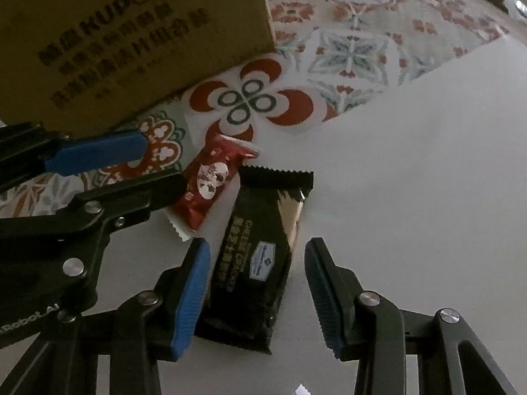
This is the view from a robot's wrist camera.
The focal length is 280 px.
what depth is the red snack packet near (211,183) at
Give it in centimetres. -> 14.8 centimetres
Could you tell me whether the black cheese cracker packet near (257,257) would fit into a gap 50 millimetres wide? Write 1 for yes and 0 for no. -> 1
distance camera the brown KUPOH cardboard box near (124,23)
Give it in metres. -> 0.154 metres
